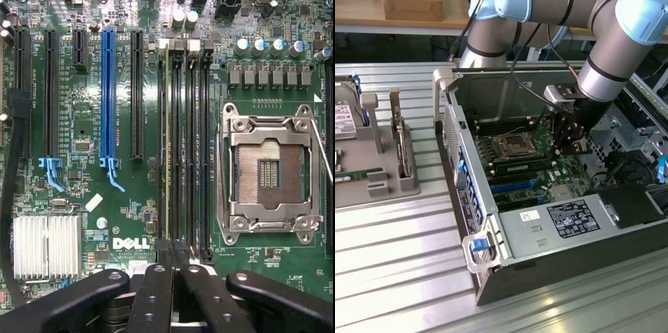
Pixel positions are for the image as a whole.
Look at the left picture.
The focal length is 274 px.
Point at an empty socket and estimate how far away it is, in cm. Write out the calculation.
Pixel: (268, 173)
Edge pixels: (268, 116), (270, 231)
Size in the image = sqrt((270 - 268)^2 + (231 - 116)^2) = 115 px
True size ≈ 8.3 cm
Distance from the camera = focal length * true size / size in the image = 274 * 8.3 / 115 = 19.8 cm
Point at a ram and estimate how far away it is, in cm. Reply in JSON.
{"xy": [167, 138], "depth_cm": 19.7}
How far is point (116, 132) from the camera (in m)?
0.198
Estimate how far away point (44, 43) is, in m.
0.192
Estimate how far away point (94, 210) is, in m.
0.197
